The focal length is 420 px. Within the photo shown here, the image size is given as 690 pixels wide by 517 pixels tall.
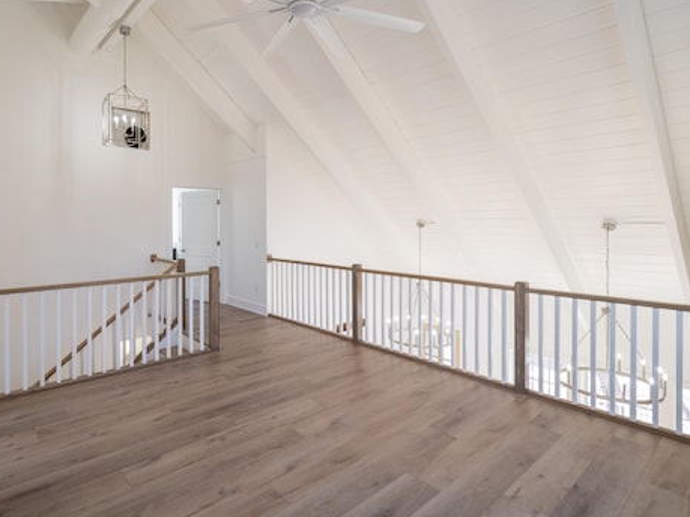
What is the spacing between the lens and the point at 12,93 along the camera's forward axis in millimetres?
4721

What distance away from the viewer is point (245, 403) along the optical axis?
331 centimetres

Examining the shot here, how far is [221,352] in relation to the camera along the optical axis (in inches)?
178

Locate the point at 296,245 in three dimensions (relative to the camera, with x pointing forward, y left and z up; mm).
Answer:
(6690, 797, 221)

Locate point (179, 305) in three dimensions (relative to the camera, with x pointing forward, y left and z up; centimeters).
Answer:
(476, 193, -54)

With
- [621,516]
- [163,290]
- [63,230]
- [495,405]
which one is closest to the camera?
[621,516]

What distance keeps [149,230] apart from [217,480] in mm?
4716

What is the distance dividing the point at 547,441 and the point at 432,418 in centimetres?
72

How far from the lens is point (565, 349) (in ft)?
25.8

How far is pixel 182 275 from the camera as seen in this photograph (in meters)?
4.35

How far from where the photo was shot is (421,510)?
2.23 metres

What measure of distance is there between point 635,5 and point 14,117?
249 inches

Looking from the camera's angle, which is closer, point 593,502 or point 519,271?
point 593,502

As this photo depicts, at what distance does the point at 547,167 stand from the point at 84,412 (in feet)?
15.9

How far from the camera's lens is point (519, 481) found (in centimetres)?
252

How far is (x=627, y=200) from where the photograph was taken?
4716mm

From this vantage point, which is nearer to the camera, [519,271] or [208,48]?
[208,48]

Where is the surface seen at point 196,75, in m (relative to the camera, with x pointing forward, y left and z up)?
(5.85, 2.20, 2.69)

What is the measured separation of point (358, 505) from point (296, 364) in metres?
2.09

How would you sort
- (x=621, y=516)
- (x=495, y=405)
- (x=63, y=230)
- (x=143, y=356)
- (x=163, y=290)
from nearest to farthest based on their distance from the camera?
(x=621, y=516) < (x=495, y=405) < (x=143, y=356) < (x=63, y=230) < (x=163, y=290)

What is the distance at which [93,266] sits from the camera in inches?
221

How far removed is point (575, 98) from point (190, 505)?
419cm
